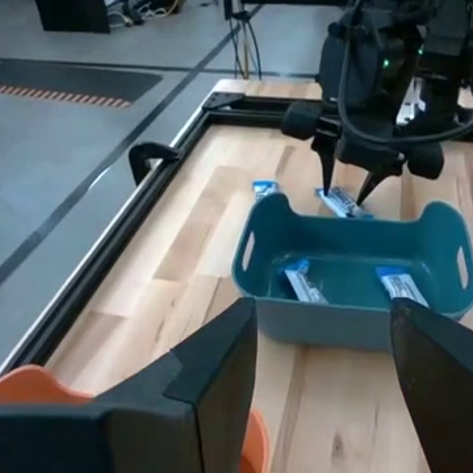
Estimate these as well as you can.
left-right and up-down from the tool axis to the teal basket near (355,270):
6cm right, then 13cm down
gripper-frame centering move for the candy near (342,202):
6cm right, then 8cm down
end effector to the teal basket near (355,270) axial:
32cm
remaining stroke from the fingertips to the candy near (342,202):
43cm
